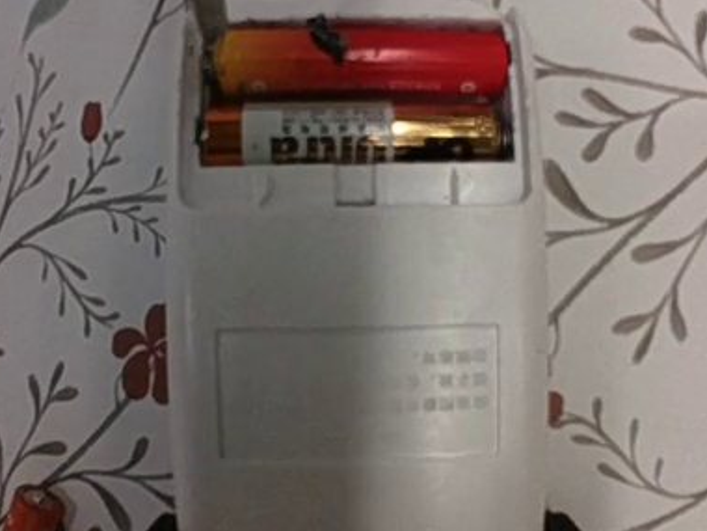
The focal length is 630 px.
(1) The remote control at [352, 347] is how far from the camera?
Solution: 3.2 in
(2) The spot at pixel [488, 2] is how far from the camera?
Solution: 4.1 in
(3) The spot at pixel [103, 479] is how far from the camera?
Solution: 4.5 in
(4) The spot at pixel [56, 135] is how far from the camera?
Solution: 4.7 in
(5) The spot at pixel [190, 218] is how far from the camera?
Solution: 3.3 in
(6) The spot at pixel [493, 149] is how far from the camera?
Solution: 3.5 in
